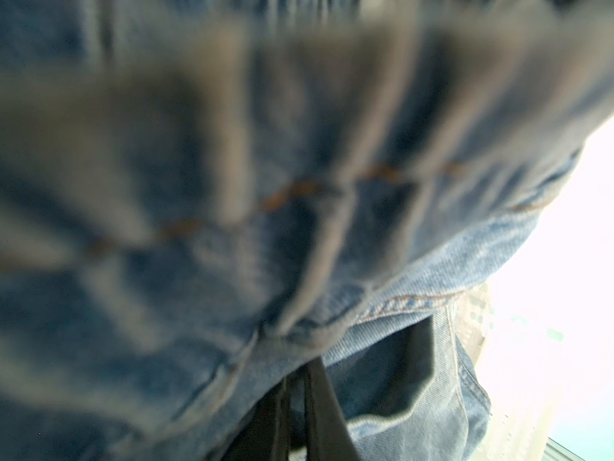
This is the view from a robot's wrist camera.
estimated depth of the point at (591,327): 41.4 centimeters
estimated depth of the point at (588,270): 36.1 centimeters
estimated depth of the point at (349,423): 10.6 centimeters
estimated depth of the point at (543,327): 47.5 centimeters
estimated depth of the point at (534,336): 45.8 centimeters
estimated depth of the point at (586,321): 41.4 centimeters
